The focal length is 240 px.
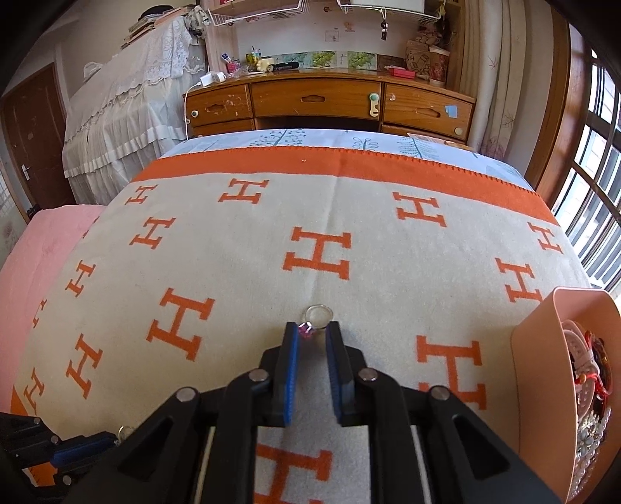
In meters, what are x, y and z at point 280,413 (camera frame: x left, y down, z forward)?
(0.010, 0.047, 0.065)

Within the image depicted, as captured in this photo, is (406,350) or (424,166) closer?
(406,350)

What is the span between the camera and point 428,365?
11.3 cm

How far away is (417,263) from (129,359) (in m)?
0.21

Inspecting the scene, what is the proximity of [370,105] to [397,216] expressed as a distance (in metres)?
0.72

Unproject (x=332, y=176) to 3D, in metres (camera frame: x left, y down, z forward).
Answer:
(-0.022, -0.096, 0.237)

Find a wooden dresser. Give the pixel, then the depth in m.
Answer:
(322, 103), 0.708 m

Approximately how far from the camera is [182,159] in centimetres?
31.5

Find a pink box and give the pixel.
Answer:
(543, 372)

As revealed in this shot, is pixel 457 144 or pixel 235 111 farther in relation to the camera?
pixel 235 111

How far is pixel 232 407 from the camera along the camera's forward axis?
0.06 meters

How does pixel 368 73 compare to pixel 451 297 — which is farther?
pixel 368 73

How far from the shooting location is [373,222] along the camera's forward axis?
18.8cm

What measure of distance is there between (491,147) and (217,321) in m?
0.98

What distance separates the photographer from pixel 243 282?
6.13 inches

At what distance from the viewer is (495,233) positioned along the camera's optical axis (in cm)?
17.6

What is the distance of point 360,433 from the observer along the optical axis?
94 millimetres

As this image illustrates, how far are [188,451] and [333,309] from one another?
11.0 centimetres

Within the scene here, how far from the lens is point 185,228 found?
0.651 feet
